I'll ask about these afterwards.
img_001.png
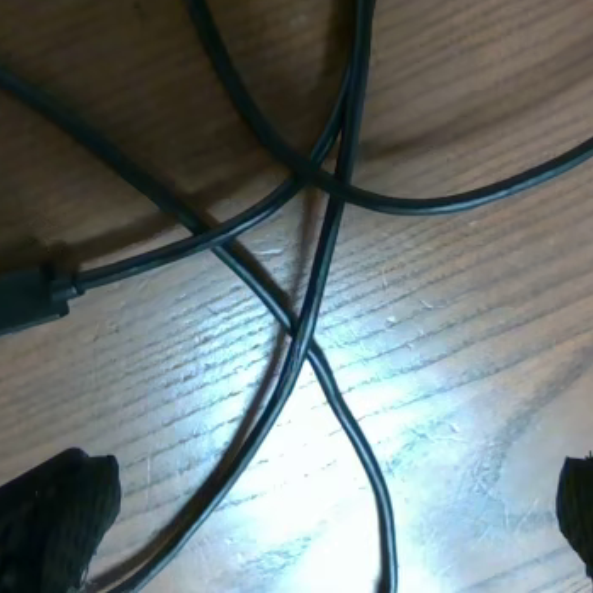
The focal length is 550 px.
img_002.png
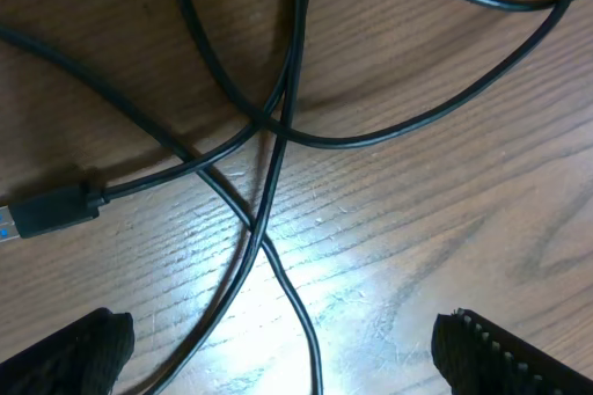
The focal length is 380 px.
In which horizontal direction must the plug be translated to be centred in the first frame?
right
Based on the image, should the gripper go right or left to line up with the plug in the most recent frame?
left
